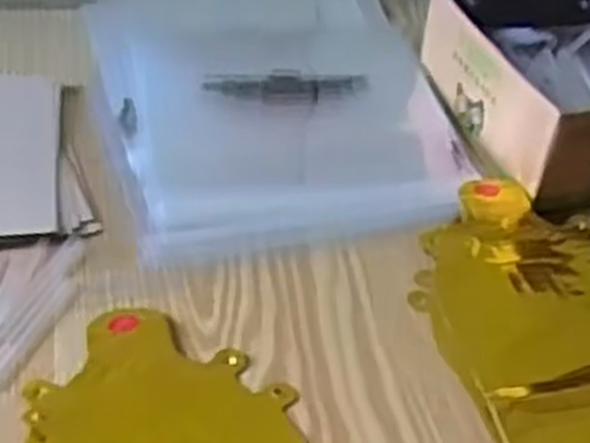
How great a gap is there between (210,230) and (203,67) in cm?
17.7

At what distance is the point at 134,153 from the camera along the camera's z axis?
0.617 meters

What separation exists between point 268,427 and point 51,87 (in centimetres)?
32.6

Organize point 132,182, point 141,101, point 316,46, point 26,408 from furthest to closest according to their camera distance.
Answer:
point 316,46
point 141,101
point 132,182
point 26,408

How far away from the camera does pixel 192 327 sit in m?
0.500

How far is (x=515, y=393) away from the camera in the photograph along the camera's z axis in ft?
1.565

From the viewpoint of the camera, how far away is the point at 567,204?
1.970ft

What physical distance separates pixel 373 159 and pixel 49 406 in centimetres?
27.7

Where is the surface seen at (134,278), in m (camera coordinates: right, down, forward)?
(-0.087, 0.031, 0.525)

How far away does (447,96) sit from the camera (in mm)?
686

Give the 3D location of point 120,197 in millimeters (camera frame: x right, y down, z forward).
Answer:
(-104, -14, 580)

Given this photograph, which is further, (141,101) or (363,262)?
(141,101)

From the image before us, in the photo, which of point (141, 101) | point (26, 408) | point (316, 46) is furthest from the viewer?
point (316, 46)

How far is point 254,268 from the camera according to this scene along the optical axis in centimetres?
54.4

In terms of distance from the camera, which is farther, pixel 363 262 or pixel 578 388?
pixel 363 262

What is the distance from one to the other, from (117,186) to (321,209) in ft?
0.408

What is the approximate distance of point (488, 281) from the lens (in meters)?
0.544

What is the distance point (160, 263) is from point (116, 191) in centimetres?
7.1

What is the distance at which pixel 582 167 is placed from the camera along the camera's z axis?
1.922 ft

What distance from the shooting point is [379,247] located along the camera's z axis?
564mm

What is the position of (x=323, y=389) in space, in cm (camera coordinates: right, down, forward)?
(1.4, 8.2, 47.4)

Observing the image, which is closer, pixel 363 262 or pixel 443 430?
pixel 443 430

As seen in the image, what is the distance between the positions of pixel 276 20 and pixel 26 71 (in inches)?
8.25
